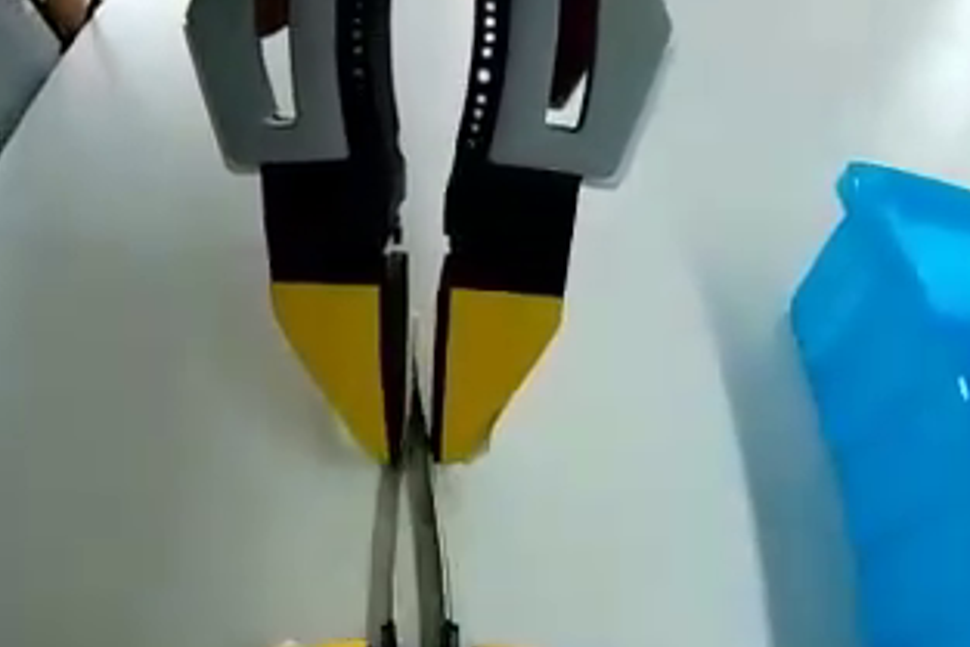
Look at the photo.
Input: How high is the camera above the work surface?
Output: 0.136 meters
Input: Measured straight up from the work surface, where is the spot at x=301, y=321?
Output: 0.039 meters
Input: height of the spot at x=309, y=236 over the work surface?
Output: 0.054 meters
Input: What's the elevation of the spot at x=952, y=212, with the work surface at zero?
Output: 0.047 meters
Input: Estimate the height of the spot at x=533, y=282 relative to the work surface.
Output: 0.051 meters
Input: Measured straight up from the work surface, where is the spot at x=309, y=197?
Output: 0.060 meters
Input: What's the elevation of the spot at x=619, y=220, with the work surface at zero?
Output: 0.000 meters
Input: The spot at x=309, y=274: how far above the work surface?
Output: 0.048 meters
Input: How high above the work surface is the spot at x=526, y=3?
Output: 0.093 meters
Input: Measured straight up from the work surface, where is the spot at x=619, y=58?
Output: 0.087 meters
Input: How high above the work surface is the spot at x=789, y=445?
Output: 0.000 meters
